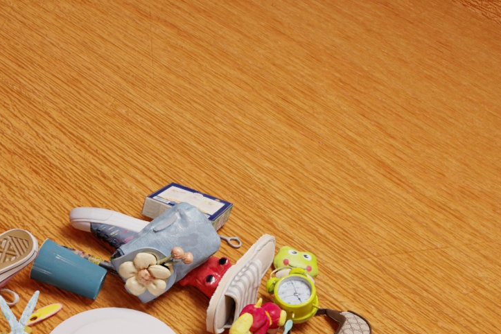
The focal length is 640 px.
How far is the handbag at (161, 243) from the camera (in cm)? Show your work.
Opposite edges: (117, 269), (197, 208)
True size ≈ 17.8 cm
Apparent size = √((197 - 117)² + (269 - 208)²) = 101 px
Depth = focal length · true size / apparent size = 640 · 17.8 / 101 = 112.8 cm
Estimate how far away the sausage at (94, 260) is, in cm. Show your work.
Opposite edges: (64, 246), (118, 275)
True size ≈ 11.3 cm
Apparent size = √((118 - 64)² + (275 - 246)²) = 61 px
Depth = focal length · true size / apparent size = 640 · 11.3 / 61 = 118.6 cm
